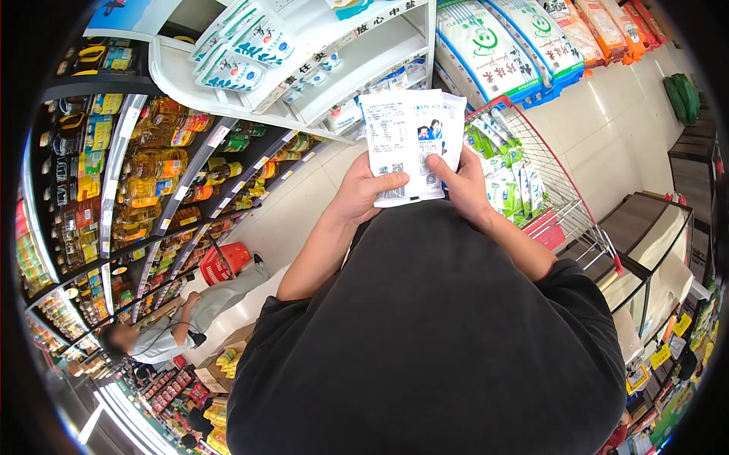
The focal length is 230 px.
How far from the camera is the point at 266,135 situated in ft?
3.28

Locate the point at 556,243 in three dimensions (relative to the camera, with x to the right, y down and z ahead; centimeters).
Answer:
(76.8, 5.0, 75.6)

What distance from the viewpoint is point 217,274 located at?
178.9cm

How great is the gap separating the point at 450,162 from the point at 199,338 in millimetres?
1702

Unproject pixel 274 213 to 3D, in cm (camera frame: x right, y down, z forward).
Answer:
(-79.6, -15.1, 176.5)

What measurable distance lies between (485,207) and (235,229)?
2.04 m

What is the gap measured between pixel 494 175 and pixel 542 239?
330mm

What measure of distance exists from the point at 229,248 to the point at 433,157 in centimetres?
199.9

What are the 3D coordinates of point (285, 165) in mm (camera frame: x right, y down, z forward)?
(-611, -461, 1501)

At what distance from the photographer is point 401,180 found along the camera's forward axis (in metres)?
0.30

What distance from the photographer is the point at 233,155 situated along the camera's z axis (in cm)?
102.7

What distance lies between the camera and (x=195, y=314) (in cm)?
108.6

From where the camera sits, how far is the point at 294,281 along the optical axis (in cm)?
37.8

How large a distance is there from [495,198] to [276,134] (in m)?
1.02

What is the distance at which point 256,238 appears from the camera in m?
1.86

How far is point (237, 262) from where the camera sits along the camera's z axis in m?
1.76

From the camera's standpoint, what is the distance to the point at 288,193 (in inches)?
66.02

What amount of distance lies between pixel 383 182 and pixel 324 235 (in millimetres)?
127
